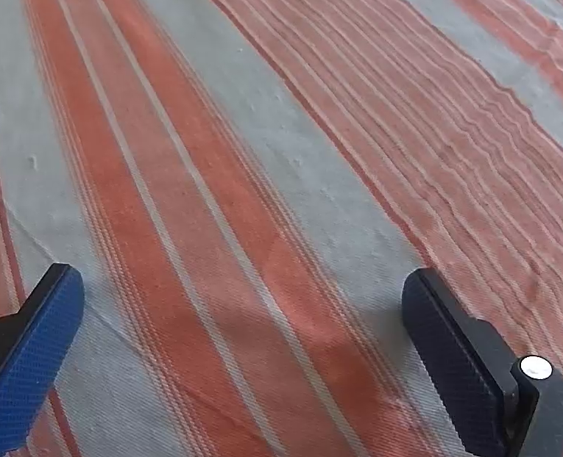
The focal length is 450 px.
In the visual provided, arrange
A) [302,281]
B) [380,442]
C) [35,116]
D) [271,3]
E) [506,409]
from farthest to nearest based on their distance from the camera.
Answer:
[271,3], [35,116], [302,281], [380,442], [506,409]

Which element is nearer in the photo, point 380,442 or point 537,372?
point 537,372

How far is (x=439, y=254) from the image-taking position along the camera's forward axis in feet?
0.43

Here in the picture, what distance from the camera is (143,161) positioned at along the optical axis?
140mm

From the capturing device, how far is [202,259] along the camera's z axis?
12.6cm

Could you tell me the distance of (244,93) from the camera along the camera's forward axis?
15.7 cm

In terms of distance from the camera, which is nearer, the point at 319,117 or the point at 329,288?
the point at 329,288

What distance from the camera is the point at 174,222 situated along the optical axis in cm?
13.1

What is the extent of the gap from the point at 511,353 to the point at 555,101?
0.454 ft

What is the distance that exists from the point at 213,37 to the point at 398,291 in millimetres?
122

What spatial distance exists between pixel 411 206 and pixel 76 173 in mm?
108

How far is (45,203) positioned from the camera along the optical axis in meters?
0.13

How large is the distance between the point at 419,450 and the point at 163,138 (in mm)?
123

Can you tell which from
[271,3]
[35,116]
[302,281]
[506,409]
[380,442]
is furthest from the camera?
[271,3]

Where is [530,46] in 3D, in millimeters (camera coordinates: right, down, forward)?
(126, -83, 186)

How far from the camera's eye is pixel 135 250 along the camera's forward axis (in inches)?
4.95

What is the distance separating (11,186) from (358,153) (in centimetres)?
11.7

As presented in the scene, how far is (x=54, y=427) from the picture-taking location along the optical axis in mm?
99

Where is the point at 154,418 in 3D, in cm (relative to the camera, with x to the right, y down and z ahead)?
(-3.0, 4.9, 10.4)

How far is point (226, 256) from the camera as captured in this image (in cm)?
12.7

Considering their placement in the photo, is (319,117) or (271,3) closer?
(319,117)

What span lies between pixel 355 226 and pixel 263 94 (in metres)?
0.06

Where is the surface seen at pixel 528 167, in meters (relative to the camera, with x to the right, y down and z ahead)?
(0.092, -0.019, 0.150)
